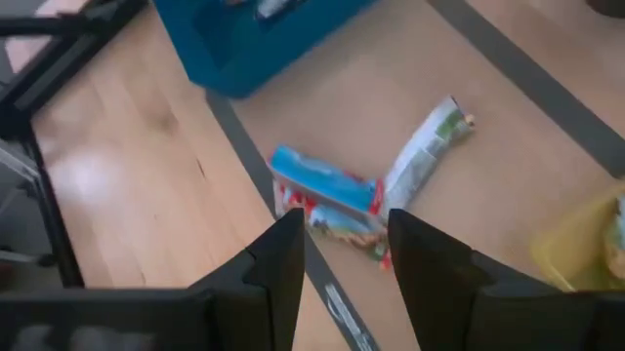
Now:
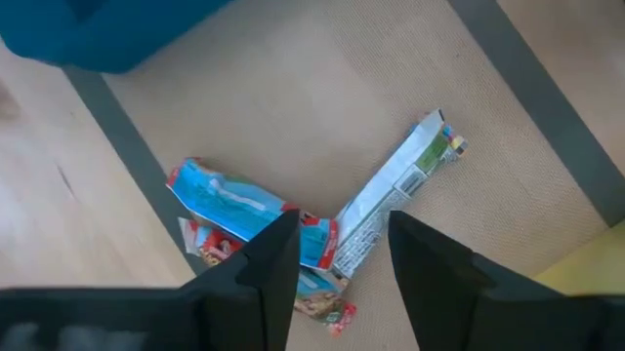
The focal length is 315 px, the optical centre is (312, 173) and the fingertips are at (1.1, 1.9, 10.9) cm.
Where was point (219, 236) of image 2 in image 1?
[299, 194]
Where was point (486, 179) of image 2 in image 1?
[497, 145]
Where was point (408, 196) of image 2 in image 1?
[433, 157]
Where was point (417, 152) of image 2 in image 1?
[436, 124]
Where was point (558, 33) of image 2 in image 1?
[548, 41]
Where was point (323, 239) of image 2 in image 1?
[372, 191]
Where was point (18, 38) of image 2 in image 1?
[192, 73]
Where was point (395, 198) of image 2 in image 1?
[422, 157]
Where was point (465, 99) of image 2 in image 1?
[476, 92]
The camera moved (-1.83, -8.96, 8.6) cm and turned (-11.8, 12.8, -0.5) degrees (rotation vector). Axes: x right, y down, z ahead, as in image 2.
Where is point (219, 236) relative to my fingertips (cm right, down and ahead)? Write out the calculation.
Same point in image 1: (299, 194)
Lens distortion: small
With the camera's turn undone = (299, 194) rotated by (11.8, -12.8, 0.5) degrees = (226, 128)
Shift in y = 128 − 236 = -108 px
Pixels from centre = 128 − 173 = -45 px
Depth = (focal length × move down − pixels from centre × move ahead) ÷ shift = (315 × (-8.96) − (-45) × 8.6) ÷ (-108) = (-2822.4 − (-387)) ÷ (-108) = -2435.4 ÷ (-108) = 22.6 cm
Right of the camera = (x − centre x) × depth ÷ focal length = (219 − 312) × 22.6 ÷ 315 = -6.7 cm
Down from the camera = (y − centre y) × depth ÷ focal length = (236 − 173) × 22.6 ÷ 315 = 4.5 cm
Offset = (right, down, depth) − fingertips = (-6.7, 4.5, 22.6) − (1.1, 1.9, 10.9) = (-7.8, 2.6, 11.7) cm
Between the fingers? no
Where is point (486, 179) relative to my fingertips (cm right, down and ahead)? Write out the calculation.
Same point in image 1: (497, 145)
Lens distortion: small
With the camera's turn undone = (497, 145) rotated by (11.8, -12.8, 0.5) degrees = (417, 85)
Shift in y = 85 − 179 = -94 px
Pixels from centre = 85 − 173 = -88 px
Depth = (focal length × move down − pixels from centre × move ahead) ÷ shift = (315 × (-8.96) − (-88) × 8.6) ÷ (-94) = (-2822.4 − (-756.8)) ÷ (-94) = -2065.6 ÷ (-94) = 22.0 cm
Right of the camera = (x − centre x) × depth ÷ focal length = (486 − 312) × 22.0 ÷ 315 = 12.2 cm
Down from the camera = (y − centre y) × depth ÷ focal length = (179 − 173) × 22.0 ÷ 315 = 0.4 cm
Offset = (right, down, depth) − fingertips = (12.2, 0.4, 22.0) − (1.1, 1.9, 10.9) = (11.1, -1.5, 11.1) cm
Between the fingers? no
